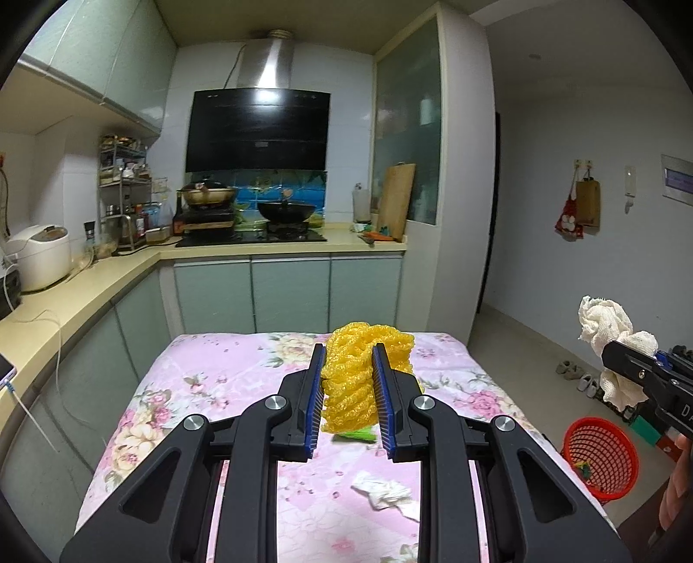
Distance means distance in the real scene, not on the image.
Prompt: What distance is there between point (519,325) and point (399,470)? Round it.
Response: approx. 2.4 m

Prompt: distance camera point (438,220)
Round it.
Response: approx. 1.1 m

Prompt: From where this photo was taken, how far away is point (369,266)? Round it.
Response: approx. 1.3 m

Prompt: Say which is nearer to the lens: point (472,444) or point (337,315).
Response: point (472,444)

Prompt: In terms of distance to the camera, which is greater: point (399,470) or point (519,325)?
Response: point (519,325)

